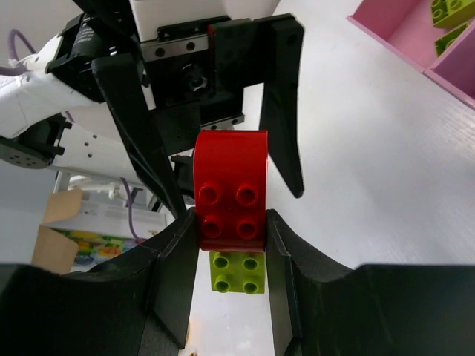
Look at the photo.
Of the lime brick seen at x=237, y=272 and the pink bin, which sits deeper in the scene?
pink bin
Determine whether the red arched brick seen at x=229, y=200 is wider than 2 cm. (Y/N)
Y
distance the red arched brick seen at x=229, y=200 and the lime brick seen at x=237, y=272
(Unit: centimetres) Number only.
5.3
How long is the red arched brick seen at x=229, y=200 in reality? (Unit: centimetres) Number only.
5.5
